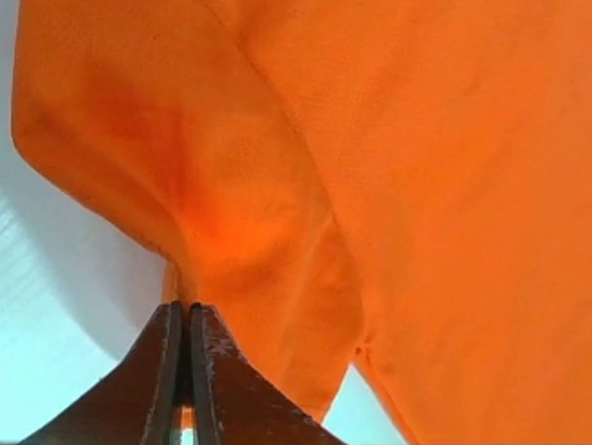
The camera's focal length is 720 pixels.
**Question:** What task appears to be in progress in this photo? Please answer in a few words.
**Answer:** Handling cloth, possibly folding it

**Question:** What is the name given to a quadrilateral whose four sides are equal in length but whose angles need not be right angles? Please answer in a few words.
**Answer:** A rhombus

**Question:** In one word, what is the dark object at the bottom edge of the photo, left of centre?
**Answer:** Gripper

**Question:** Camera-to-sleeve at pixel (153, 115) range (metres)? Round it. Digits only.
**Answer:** 0.19

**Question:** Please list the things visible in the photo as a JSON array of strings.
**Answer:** ["orange fabric item", "dark gripper", "pale surface"]

